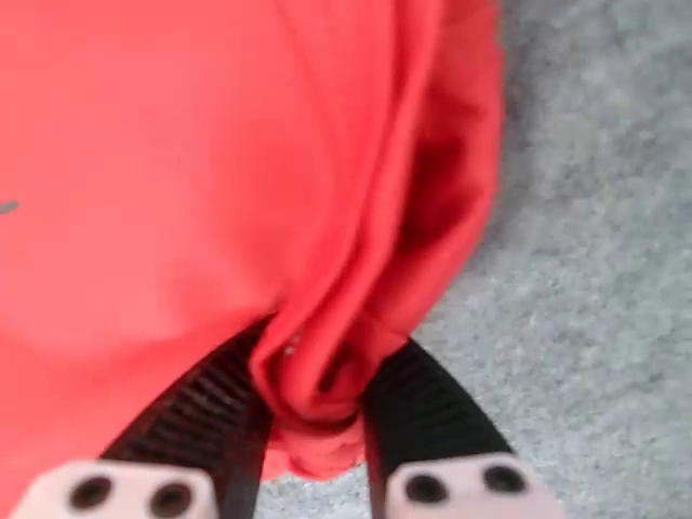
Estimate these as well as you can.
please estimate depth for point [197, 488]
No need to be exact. Close to 7 centimetres.
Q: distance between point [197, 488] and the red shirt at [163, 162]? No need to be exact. The distance is about 6 centimetres.
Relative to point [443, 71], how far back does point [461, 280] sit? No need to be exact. My estimate is 3 centimetres.
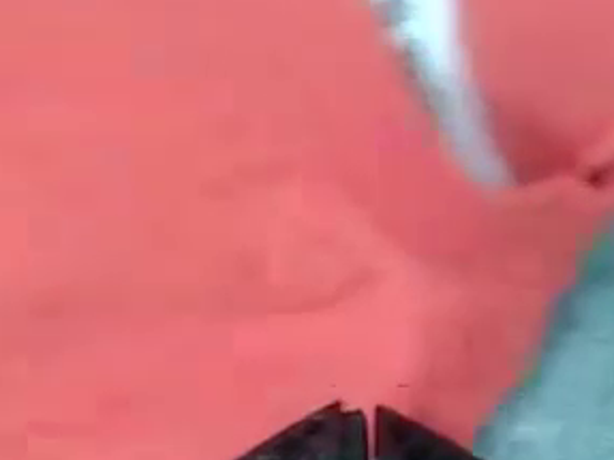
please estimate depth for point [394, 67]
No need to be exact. Close to 13 centimetres.
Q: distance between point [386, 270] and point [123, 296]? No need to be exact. The distance is about 4 centimetres.
